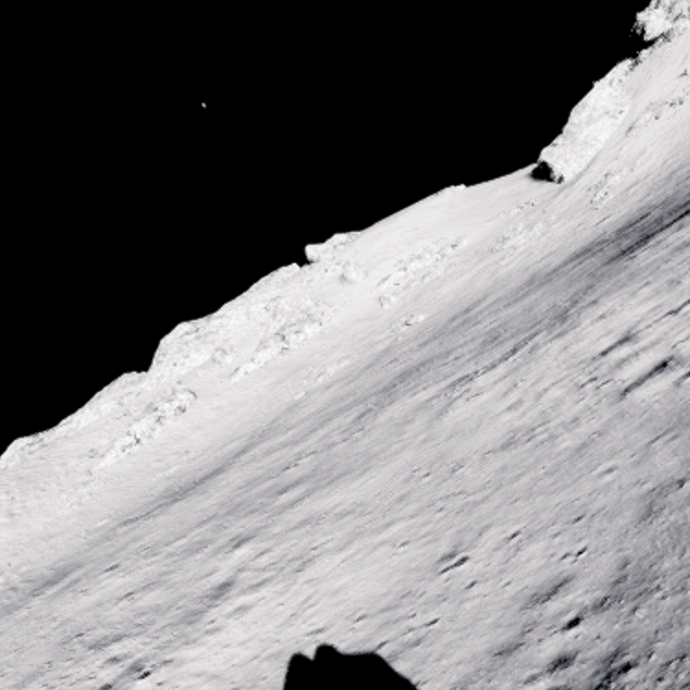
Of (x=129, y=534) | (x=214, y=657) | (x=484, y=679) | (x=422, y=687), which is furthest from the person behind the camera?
(x=129, y=534)

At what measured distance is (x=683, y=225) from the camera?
27.3 metres

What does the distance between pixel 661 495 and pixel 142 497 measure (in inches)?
1553

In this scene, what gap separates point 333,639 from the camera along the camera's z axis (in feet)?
47.4

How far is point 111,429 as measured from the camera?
60.9 m

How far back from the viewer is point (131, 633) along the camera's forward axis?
20.4 m

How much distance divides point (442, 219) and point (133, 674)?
64.9 metres

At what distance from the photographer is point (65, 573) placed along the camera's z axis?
109 feet

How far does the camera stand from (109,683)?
1776 cm

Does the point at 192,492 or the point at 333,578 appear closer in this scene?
the point at 333,578

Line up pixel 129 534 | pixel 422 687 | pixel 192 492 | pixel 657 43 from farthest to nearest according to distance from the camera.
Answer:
pixel 657 43, pixel 192 492, pixel 129 534, pixel 422 687

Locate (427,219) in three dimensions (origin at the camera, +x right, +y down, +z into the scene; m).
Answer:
(9.81, -14.95, 76.73)

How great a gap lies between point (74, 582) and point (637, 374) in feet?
95.8

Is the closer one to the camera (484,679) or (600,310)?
(484,679)

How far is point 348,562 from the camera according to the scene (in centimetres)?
1767

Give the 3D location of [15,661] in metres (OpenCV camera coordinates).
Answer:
(-14.29, 13.69, 22.76)

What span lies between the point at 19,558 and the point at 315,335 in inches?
1381

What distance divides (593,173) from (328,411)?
125 feet

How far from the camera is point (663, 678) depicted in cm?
836

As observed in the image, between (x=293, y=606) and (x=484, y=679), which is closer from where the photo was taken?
(x=484, y=679)

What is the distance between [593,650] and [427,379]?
831 inches

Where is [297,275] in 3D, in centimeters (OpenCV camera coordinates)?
(-679, -907, 8120)

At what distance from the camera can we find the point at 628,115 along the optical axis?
64399mm
